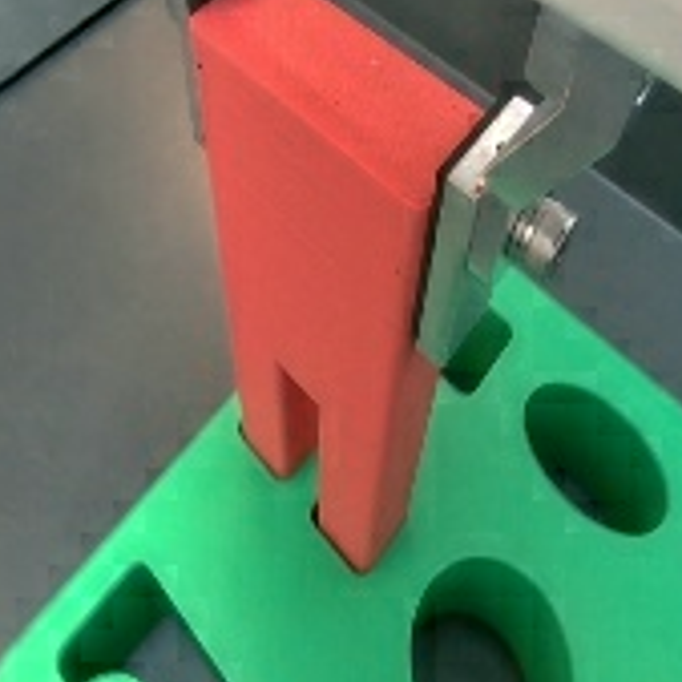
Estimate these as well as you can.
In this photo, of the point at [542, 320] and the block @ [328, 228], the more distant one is the point at [542, 320].
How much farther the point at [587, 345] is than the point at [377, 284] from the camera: 136 millimetres.
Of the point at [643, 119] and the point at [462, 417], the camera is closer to the point at [462, 417].
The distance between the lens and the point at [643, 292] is 338 millimetres.
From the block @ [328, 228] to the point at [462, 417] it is 134 millimetres.
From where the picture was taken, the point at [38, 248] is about 340 millimetres away.
